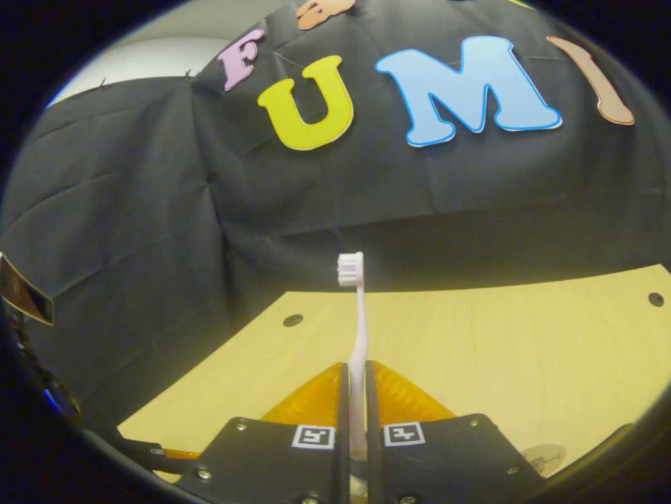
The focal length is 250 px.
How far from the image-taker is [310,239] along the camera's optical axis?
668 millimetres

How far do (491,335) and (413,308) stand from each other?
184mm

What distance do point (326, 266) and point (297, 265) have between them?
3.94 inches

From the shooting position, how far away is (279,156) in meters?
0.622

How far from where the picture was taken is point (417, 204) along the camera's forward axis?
0.489m

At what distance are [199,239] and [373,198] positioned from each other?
0.620 m

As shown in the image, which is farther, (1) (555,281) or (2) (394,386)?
(1) (555,281)

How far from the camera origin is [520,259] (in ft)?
1.314

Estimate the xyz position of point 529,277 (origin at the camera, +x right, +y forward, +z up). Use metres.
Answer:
(0.427, 0.398, -0.060)

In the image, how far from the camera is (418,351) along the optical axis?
33.8 centimetres

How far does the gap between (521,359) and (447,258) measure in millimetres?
306

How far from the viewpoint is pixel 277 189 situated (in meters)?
0.666

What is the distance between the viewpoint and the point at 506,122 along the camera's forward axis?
1.003 ft

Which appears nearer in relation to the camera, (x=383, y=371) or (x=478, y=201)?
(x=383, y=371)

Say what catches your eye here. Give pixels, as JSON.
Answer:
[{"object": "coaster", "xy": [547, 457]}, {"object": "toothbrush", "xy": [360, 328]}]

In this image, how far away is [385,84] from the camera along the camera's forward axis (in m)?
0.405

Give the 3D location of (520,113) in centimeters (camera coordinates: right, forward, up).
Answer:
(34.2, 27.6, 30.9)

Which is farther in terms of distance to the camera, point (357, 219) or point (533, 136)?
point (357, 219)
